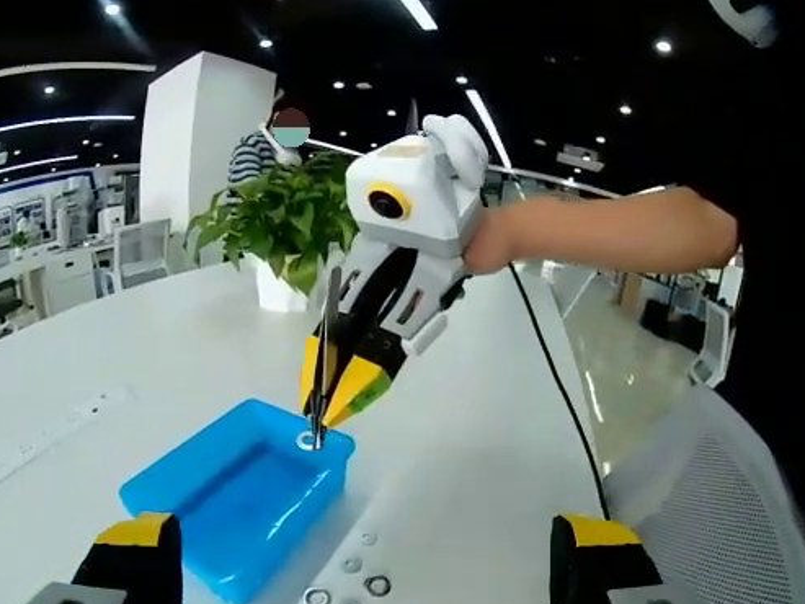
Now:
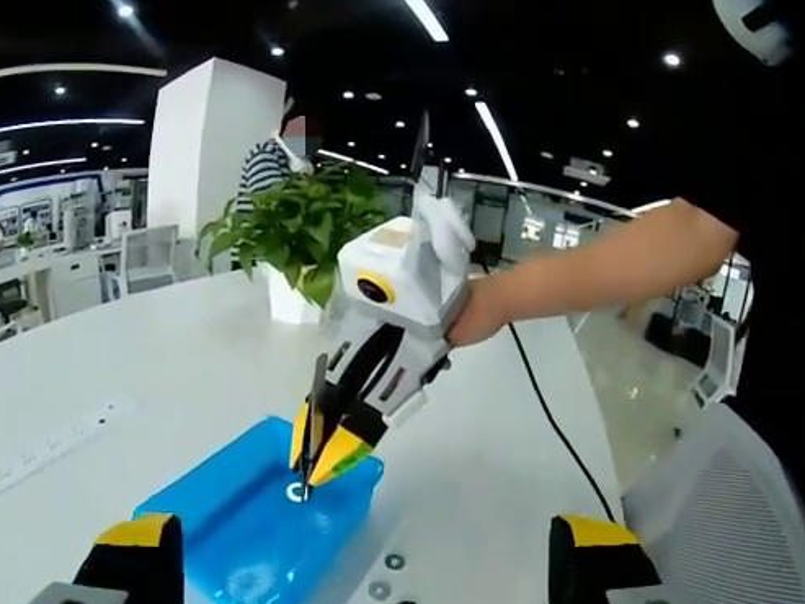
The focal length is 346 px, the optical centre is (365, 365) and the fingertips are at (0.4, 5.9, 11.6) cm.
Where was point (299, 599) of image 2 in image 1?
[273, 570]
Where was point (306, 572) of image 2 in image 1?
[278, 544]
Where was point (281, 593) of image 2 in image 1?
[255, 563]
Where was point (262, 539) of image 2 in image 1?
[241, 515]
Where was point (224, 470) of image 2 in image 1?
[208, 450]
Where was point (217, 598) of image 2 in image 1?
[197, 569]
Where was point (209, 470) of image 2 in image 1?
[195, 449]
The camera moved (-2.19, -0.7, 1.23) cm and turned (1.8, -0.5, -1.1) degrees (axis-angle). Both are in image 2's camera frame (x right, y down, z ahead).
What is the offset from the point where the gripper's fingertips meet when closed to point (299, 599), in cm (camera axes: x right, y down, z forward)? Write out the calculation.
Same point in image 1: (273, 570)
Lens distortion: too large to triangulate
Depth ~ 19.3 cm
Right of the camera ~ -4.5 cm
Down from the camera ~ 15.9 cm
From the fingertips = (right, down, depth) - fingertips = (-4.5, 15.9, 19.3) - (0.4, 5.9, 11.6) = (-4.9, 10.0, 7.7) cm
Between the fingers? no
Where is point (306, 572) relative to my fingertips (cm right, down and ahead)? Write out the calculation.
Same point in image 1: (278, 544)
Lens distortion: too large to triangulate
Depth ~ 19.0 cm
Right of the camera ~ -3.8 cm
Down from the camera ~ 13.2 cm
From the fingertips = (right, down, depth) - fingertips = (-3.8, 13.2, 19.0) - (0.4, 5.9, 11.6) = (-4.2, 7.3, 7.4) cm
Between the fingers? no
